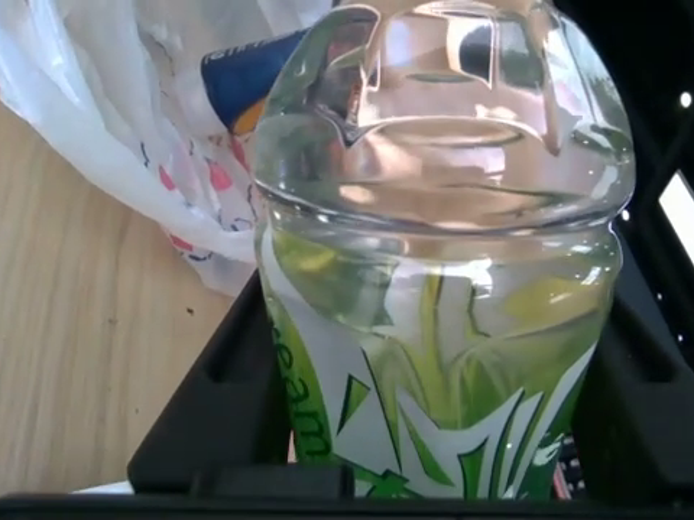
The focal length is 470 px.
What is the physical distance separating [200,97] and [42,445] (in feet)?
0.75

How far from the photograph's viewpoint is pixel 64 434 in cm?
17.4

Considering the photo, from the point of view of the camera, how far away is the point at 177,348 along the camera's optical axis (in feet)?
0.82

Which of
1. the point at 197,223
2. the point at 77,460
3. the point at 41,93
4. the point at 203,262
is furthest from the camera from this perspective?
the point at 203,262

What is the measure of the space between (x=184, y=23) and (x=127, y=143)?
15.0cm

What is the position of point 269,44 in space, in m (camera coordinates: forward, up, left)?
(0.303, 0.137, 0.048)

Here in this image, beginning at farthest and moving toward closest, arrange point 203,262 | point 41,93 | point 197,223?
point 203,262, point 197,223, point 41,93

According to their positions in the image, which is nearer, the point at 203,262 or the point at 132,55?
the point at 132,55

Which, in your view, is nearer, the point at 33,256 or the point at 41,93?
the point at 41,93

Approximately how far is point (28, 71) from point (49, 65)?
0.02 metres

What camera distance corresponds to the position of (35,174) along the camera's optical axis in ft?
0.65

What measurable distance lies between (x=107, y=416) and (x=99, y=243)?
0.08 metres

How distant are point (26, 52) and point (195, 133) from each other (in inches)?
7.11

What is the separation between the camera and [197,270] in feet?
0.95

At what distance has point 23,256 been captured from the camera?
0.598ft

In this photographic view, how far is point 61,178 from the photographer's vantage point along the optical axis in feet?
0.69

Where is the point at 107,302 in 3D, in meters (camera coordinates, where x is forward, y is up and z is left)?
(0.213, -0.018, 0.102)

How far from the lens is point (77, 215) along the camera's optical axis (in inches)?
8.37

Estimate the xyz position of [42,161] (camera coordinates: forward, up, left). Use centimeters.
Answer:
(20.3, 4.0, 12.3)

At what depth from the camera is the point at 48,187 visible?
20.3 centimetres

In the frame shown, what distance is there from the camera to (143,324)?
23.2cm

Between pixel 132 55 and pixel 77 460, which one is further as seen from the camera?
pixel 132 55

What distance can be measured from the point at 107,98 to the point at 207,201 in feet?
0.31
